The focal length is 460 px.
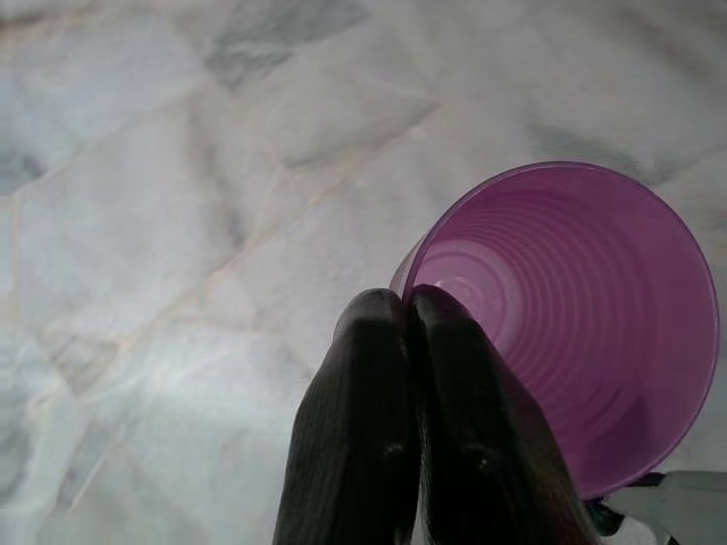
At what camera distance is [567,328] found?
0.492 feet

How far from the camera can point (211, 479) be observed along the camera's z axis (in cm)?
67.6

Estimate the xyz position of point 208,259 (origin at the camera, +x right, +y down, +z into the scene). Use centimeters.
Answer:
(-24.3, -1.9, 70.8)

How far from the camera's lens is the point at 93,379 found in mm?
701

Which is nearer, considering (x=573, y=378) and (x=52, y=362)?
(x=573, y=378)

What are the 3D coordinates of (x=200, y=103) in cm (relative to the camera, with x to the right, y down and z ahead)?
(-27.3, -27.6, 75.6)

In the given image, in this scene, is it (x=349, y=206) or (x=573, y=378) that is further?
(x=349, y=206)

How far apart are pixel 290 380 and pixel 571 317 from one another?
1.907 ft

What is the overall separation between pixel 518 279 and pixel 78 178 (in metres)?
0.81

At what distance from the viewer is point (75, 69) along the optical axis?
78.8cm

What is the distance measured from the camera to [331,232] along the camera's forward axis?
69.9 cm

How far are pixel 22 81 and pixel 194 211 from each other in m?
0.41

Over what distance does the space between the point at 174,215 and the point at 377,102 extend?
36.8 centimetres

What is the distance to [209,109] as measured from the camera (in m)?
0.75

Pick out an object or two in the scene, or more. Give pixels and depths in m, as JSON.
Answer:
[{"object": "floor", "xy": [172, 204], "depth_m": 0.729}, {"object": "purple cup", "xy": [574, 329], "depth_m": 0.148}]

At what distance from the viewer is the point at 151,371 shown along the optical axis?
0.70 metres

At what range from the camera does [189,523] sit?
2.204 ft
